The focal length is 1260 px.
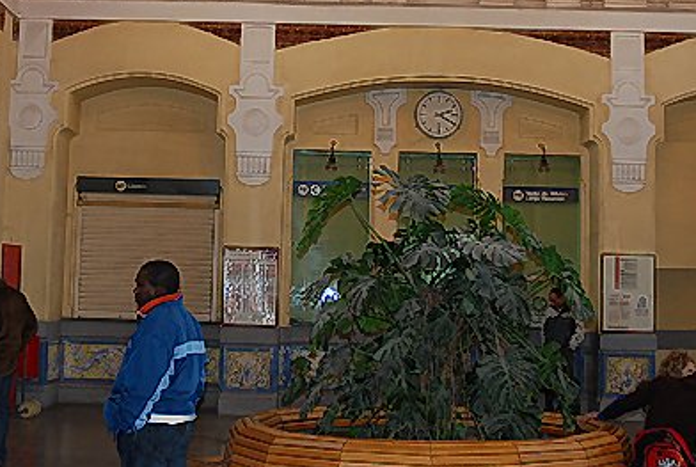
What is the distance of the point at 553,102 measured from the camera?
15.9 m

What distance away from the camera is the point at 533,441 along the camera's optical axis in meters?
6.53

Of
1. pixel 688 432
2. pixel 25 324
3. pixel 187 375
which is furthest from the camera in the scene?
pixel 25 324

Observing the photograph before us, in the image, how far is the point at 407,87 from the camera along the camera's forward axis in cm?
1612

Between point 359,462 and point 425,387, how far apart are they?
786 mm

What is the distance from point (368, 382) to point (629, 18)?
9.70 meters

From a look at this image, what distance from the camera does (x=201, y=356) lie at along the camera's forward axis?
5845 mm

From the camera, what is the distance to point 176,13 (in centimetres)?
1542

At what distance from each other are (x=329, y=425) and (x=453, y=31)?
9038 mm

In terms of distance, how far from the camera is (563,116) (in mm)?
16197

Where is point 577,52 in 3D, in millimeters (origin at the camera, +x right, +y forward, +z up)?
(2855, 15465, 2250)

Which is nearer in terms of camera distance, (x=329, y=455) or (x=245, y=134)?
(x=329, y=455)

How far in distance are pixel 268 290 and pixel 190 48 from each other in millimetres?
3117

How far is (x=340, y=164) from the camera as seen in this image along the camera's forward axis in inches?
638

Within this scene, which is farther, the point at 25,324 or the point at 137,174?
the point at 137,174

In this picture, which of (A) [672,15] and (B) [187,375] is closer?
(B) [187,375]

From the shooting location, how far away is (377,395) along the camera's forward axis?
698 centimetres

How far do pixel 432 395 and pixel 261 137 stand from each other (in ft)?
28.7

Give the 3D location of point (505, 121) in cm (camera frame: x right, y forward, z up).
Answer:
(203, 1619, 145)

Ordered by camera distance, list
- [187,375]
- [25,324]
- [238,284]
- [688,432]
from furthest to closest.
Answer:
1. [238,284]
2. [25,324]
3. [688,432]
4. [187,375]

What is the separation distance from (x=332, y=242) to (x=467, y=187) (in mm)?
8431

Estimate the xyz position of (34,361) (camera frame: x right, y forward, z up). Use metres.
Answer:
(-3.69, 14.97, -1.49)

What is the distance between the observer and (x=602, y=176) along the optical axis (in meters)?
15.5
